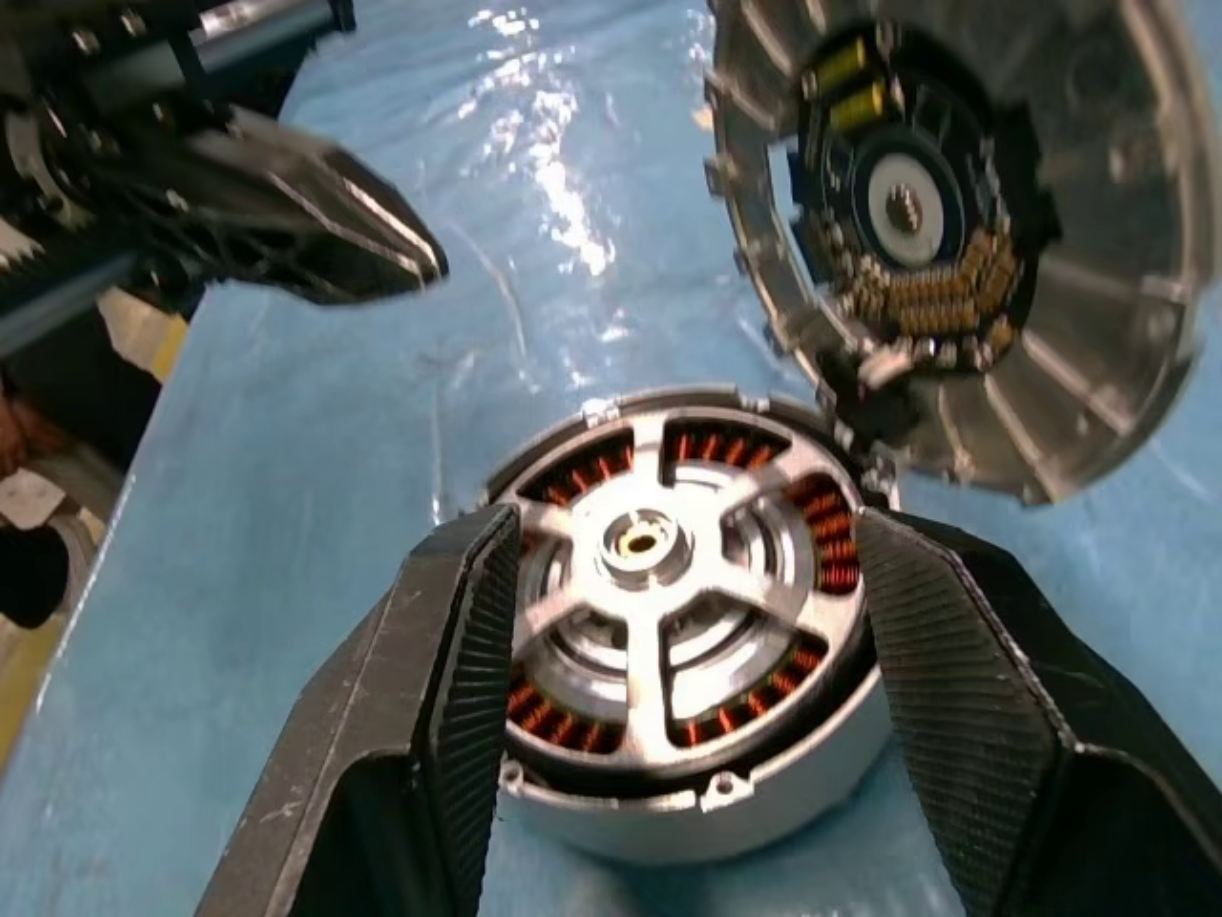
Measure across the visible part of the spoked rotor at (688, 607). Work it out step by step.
Physical size ≈ 9.2 cm
Endpoints: (681, 389), (697, 860)
Apparent size = sqrt((697 - 681)^2 + (860 - 389)^2) = 471 px
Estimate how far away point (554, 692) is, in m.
0.130
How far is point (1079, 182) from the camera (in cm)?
8.4
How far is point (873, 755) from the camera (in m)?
0.122
